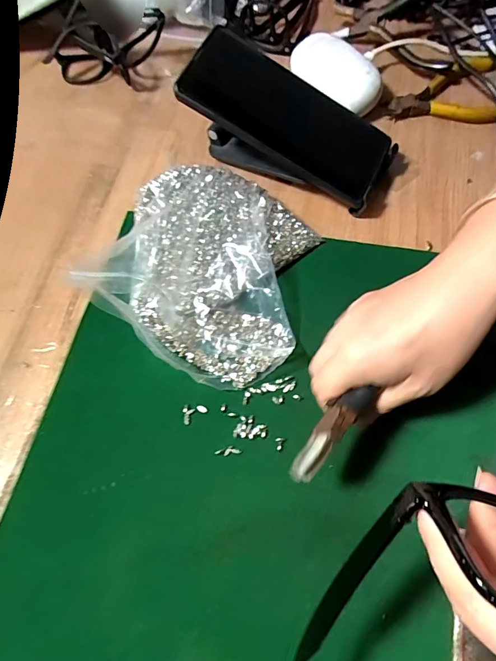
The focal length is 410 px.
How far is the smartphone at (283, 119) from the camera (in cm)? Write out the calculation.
Edge pixels: (191, 58), (378, 181)
Actual size parallel to the image plane ≈ 18.8 cm
Apparent size = √((378 - 191)² + (181 - 58)²) = 224 px
Depth = focal length · actual size / apparent size = 410 · 18.8 / 224 = 34.4 cm
